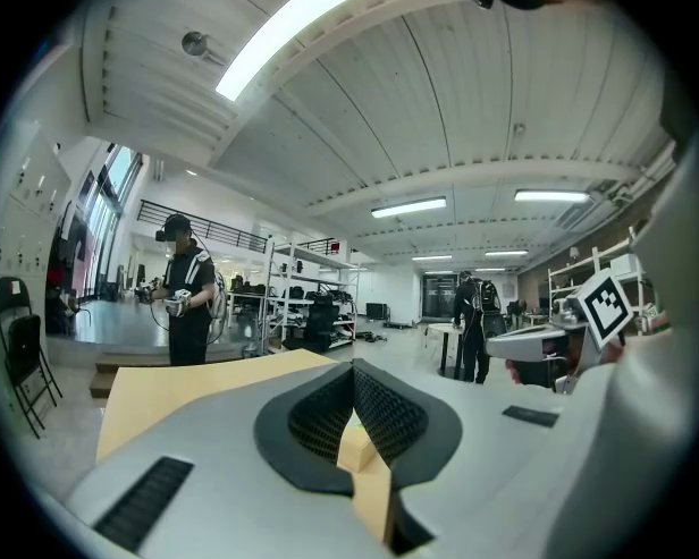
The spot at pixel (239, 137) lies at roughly 1.43 m from the camera.
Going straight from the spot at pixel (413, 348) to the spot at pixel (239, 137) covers 4.66 m.
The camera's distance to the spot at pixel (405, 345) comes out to 3.78 m.
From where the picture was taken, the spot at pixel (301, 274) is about 2.53 m away.
